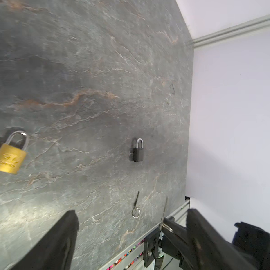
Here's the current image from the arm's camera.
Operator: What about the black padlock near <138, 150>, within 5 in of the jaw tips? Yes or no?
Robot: No.
